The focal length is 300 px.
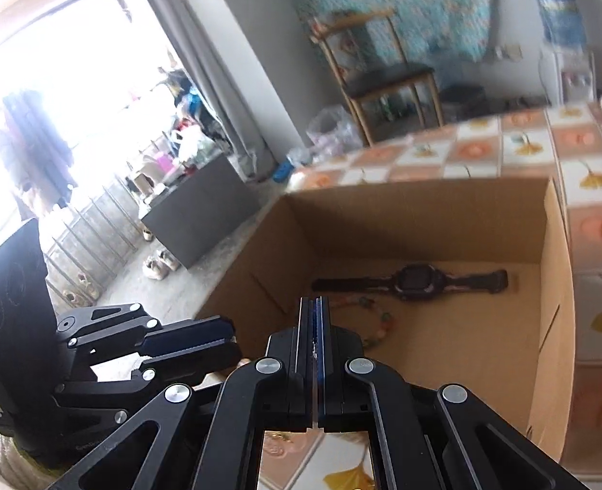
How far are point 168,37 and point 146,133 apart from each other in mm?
1120

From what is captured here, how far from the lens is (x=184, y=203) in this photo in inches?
53.87

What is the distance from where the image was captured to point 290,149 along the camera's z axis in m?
1.728

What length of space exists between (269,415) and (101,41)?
9.314 ft

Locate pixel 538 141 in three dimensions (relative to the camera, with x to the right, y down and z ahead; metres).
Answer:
(0.374, -0.163, 0.339)

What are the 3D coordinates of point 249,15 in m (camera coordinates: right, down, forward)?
(-0.290, -1.197, 1.209)

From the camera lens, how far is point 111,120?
1902 millimetres

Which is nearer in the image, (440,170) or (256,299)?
(256,299)

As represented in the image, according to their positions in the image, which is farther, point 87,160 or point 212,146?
point 87,160

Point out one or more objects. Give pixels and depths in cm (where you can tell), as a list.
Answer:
- chair (383, 77): 111.4 cm
- open cardboard box (551, 285): 17.6 cm
- black watch (416, 280): 29.5 cm
- bead bracelet (375, 321)

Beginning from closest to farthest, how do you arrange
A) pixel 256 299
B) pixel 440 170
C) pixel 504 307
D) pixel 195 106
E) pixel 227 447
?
pixel 227 447, pixel 504 307, pixel 256 299, pixel 440 170, pixel 195 106

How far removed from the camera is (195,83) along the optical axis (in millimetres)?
1424

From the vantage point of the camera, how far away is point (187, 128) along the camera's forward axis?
1.553 meters

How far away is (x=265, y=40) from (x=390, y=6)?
0.739 metres

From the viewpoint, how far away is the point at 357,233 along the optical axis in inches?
13.73

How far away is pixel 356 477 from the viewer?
19.1 cm

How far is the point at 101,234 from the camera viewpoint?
78.38 inches

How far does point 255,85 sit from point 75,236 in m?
1.739
